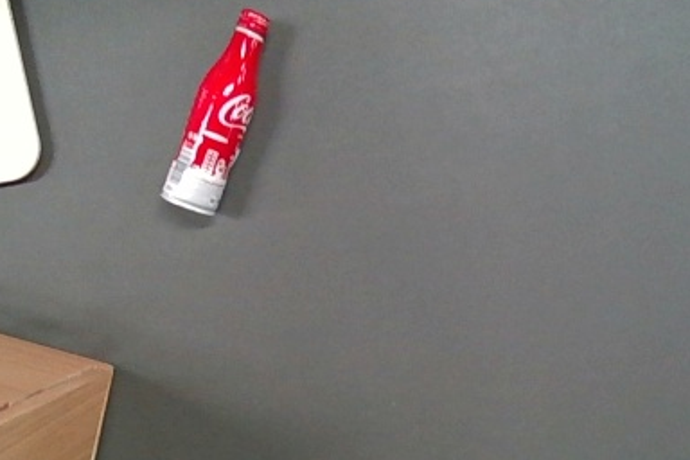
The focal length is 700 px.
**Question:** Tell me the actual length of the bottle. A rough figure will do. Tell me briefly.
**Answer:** Approximately 19 centimetres.

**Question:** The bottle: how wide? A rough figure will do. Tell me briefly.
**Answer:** Around 5 centimetres, I'd say.

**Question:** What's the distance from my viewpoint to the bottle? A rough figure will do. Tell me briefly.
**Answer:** Maybe 62 centimetres.

